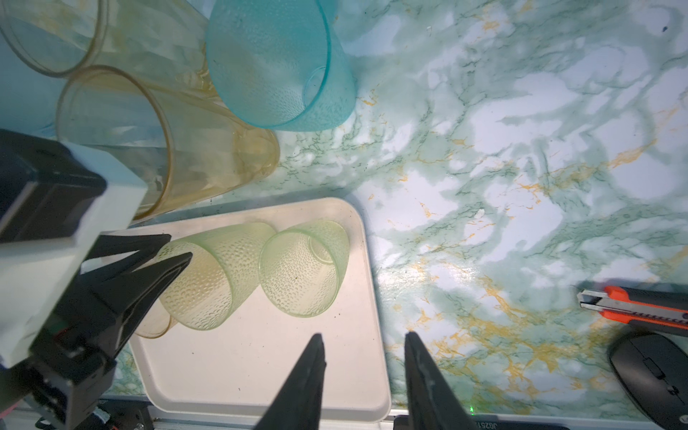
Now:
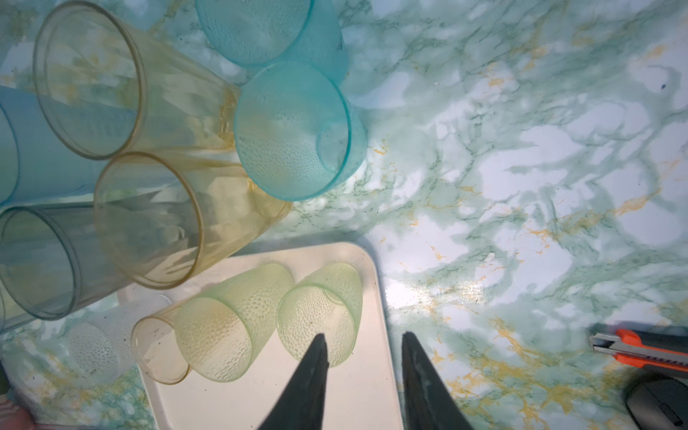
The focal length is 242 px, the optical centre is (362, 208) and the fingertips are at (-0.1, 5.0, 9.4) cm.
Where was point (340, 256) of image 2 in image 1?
[327, 213]
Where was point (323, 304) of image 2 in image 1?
[310, 262]
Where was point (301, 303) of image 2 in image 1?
[286, 258]
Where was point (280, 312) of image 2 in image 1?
[262, 260]
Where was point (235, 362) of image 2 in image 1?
[217, 313]
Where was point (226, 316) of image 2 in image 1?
[210, 271]
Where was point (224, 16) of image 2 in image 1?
out of view
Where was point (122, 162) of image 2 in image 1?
[84, 81]
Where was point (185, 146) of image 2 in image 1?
[161, 80]
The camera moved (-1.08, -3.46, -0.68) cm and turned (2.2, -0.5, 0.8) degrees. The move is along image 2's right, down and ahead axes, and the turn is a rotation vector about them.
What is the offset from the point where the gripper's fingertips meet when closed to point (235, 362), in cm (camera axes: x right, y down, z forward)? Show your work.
In image 1: (217, 313)
Lens distortion: small
Without the rotation = (217, 313) rotated by (-2.2, 0.5, -0.8) degrees = (219, 326)
Shift in y = 326 - 362 = -36 px
Pixels from centre = 326 - 208 = 118 px
Depth = (focal length * move down - pixels from centre * move ahead) / shift = (242 * (-3.46) - 118 * (-0.68)) / (-36) = (-837.32 - (-80.24)) / (-36) = -757.08 / (-36) = 21.0 cm
Right of the camera ≈ -11.2 cm
Down from the camera ≈ 12.6 cm
Offset = (right, down, depth) - fingertips = (-11.2, 12.6, 21.0) - (-0.1, 5.0, 9.4) = (-11.1, 7.6, 11.6) cm
Is that point where the fingertips would close? no
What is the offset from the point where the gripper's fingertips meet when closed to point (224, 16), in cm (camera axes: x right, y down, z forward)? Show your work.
In image 1: out of view, so can't triangulate
Estimated depth ≈ 15.2 cm
Right of the camera ≈ -8.8 cm
Down from the camera ≈ -11.4 cm
Offset = (right, down, depth) - fingertips = (-8.8, -11.4, 15.2) - (-0.1, 5.0, 9.4) = (-8.7, -16.4, 5.8) cm
Is that point where the fingertips would close? no
